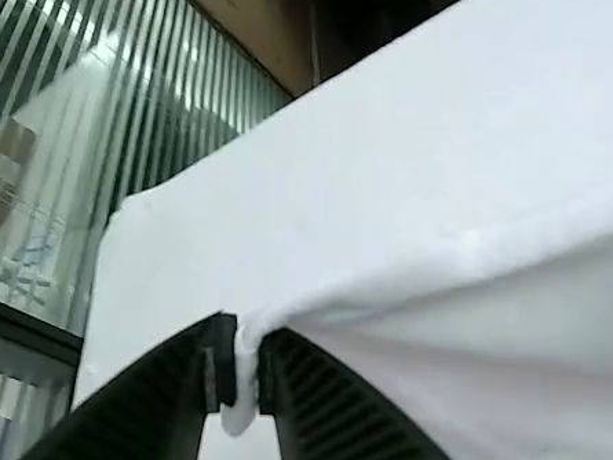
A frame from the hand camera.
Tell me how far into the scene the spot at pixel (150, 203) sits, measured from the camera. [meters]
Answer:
0.758 meters
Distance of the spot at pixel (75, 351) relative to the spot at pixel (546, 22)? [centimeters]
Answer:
62.6 centimeters
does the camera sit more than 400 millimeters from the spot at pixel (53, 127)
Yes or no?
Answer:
Yes
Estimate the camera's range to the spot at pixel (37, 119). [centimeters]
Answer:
100.8 centimeters
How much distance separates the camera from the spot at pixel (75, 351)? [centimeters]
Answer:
76.2 centimeters
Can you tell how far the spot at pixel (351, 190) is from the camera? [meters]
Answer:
0.537 meters
